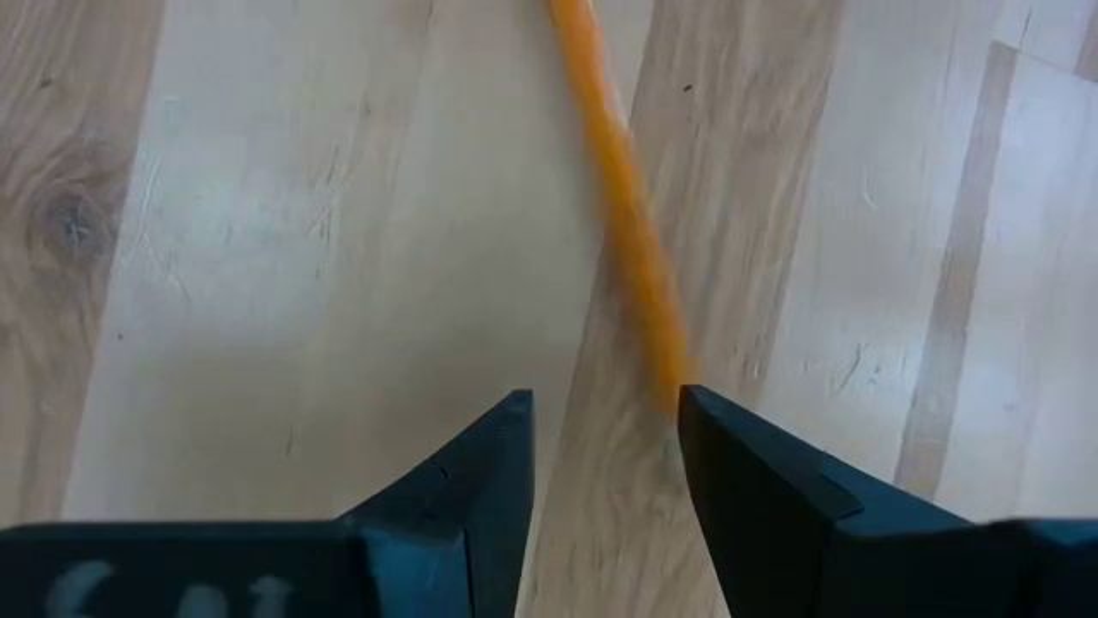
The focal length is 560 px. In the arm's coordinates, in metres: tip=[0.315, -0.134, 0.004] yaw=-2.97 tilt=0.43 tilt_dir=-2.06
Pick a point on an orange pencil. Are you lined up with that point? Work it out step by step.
Orange pencil: pixel (630, 230)
Going straight down, the gripper lands at: (587, 402)
Gap right in the picture: about 0.008 m
Gap up in the picture: about 0.036 m
Picture right, in the arm's axes = (cos(yaw), sin(yaw)) = (cos(-2.97), sin(-2.97)) = (-0.985, -0.171)
Picture up, in the arm's axes = (-sin(yaw), cos(yaw)) = (0.171, -0.985)
Move = gap right * picture right + gap up * picture up = 0.008 * (-0.985, -0.171) + 0.036 * (0.171, -0.985) = (-0.002, -0.037) m
New position = tip + move = (0.315, -0.134) + (-0.002, -0.037) = (0.313, -0.171) m
Distance to move = sqrt((-0.002)^2 + (-0.037)^2) = 0.037 m
Lined up (within 0.02 m)? 0.037 >= 0.02, so no
